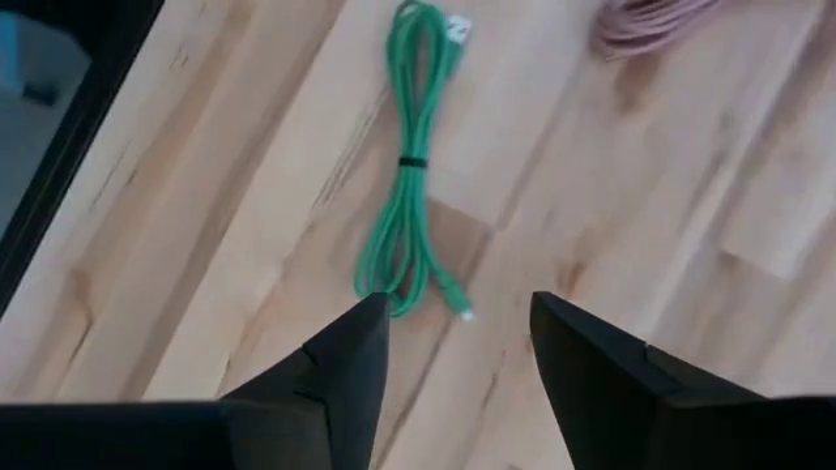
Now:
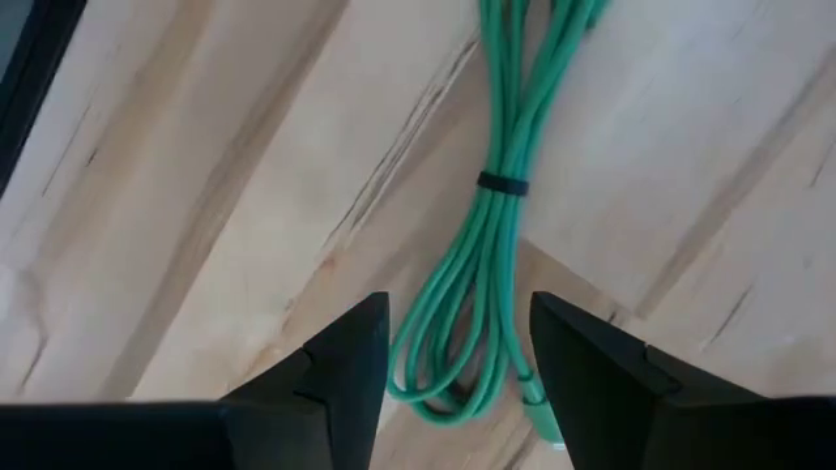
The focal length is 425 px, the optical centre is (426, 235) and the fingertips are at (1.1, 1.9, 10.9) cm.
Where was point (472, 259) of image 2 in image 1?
[399, 212]
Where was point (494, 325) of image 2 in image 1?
[417, 250]
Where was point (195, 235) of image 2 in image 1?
[213, 224]
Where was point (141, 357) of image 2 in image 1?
[174, 317]
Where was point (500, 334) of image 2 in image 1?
[422, 254]
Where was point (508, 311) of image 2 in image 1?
[424, 236]
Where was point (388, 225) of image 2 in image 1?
[347, 199]
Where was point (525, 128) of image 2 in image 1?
[421, 128]
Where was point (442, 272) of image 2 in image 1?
[381, 223]
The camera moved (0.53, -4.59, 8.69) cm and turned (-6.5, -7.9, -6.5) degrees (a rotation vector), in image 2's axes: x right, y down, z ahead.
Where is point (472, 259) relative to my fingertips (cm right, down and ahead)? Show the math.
In image 1: (399, 212)
Lens distortion: small
Without the rotation = (399, 212) rotated by (6.5, 7.9, 6.5) degrees = (463, 163)
Parallax in y = 163 - 259 = -96 px
Pixels from centre = 163 - 235 = -72 px
Depth = (focal length · move down - pixels from centre · move ahead) / parallax = (425 · (-4.59) - (-72) · 8.69) / (-96) = (-1950.75 - (-625.68)) / (-96) = -1325.07 / (-96) = 13.8 cm
Right of the camera = (x - centre x) · depth / focal length = (472 - 426) · 13.8 / 425 = 1.5 cm
Down from the camera = (y - centre y) · depth / focal length = (259 - 235) · 13.8 / 425 = 0.8 cm
From the fingertips = (right, down, depth) - fingertips = (1.5, 0.8, 13.8) - (1.1, 1.9, 10.9) = (0.4, -1.1, 2.9) cm
Is that point where the fingertips would close? no
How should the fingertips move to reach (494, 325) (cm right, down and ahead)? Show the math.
In image 1: (417, 250)
Lens distortion: small
Without the rotation = (417, 250) rotated by (6.5, 7.9, 6.5) degrees = (477, 204)
Parallax in y = 204 - 325 = -121 px
Pixels from centre = 204 - 235 = -31 px
Depth = (focal length · move down - pixels from centre · move ahead) / parallax = (425 · (-4.59) - (-31) · 8.69) / (-121) = (-1950.75 - (-269.39)) / (-121) = -1681.36 / (-121) = 13.9 cm
Right of the camera = (x - centre x) · depth / focal length = (494 - 426) · 13.9 / 425 = 2.2 cm
Down from the camera = (y - centre y) · depth / focal length = (325 - 235) · 13.9 / 425 = 2.9 cm
From the fingertips = (right, down, depth) - fingertips = (2.2, 2.9, 13.9) - (1.1, 1.9, 10.9) = (1.1, 1.0, 3.0) cm
Is that point where the fingertips would close? no
